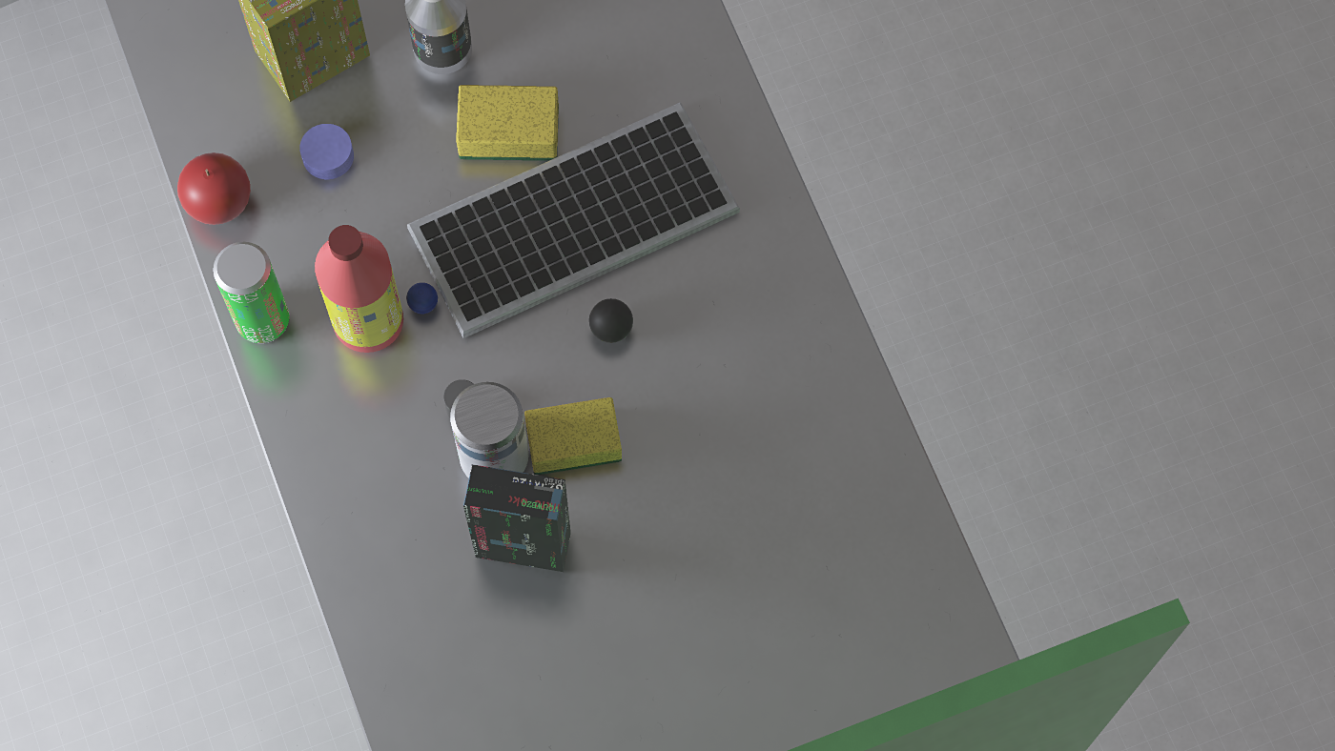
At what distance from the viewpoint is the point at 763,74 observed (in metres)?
3.41

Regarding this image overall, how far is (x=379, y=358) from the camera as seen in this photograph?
7.854ft

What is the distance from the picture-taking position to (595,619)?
2.31 metres

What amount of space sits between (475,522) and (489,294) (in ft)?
0.92

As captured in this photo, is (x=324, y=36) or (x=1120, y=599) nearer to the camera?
(x=324, y=36)

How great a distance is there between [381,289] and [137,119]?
122.6 centimetres

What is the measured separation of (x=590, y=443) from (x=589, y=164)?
29.8cm

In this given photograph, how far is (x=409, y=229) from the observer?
95.59 inches

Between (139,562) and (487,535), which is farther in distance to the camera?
(139,562)

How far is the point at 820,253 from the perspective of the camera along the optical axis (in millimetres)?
2435

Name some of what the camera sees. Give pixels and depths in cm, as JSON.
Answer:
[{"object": "can", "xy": [489, 428], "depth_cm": 224.1}, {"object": "ball", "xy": [421, 297], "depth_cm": 238.4}]

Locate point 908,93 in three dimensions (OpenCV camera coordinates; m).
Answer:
(0.331, -0.388, 3.403)

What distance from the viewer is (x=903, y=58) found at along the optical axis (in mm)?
3422

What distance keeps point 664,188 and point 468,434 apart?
35.8cm

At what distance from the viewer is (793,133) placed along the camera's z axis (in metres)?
3.38

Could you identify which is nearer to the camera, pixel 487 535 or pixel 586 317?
pixel 487 535

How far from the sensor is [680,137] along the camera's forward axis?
96.80 inches

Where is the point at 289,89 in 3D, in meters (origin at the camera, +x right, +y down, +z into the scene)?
(-0.377, -0.286, 2.464)
